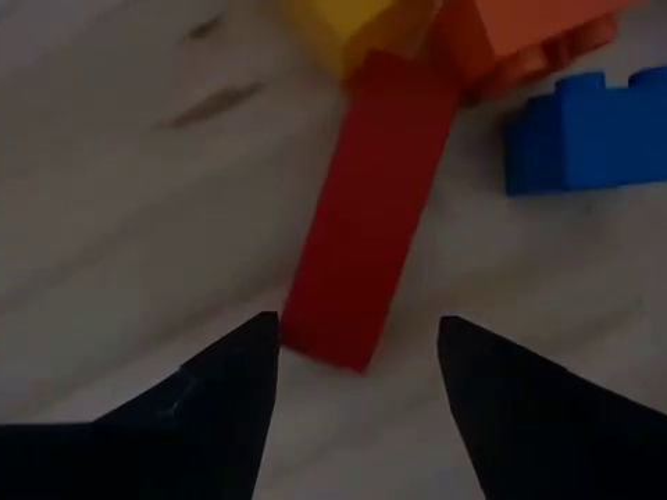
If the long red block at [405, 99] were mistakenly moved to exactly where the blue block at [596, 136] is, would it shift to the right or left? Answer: right
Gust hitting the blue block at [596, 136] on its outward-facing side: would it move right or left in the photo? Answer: left
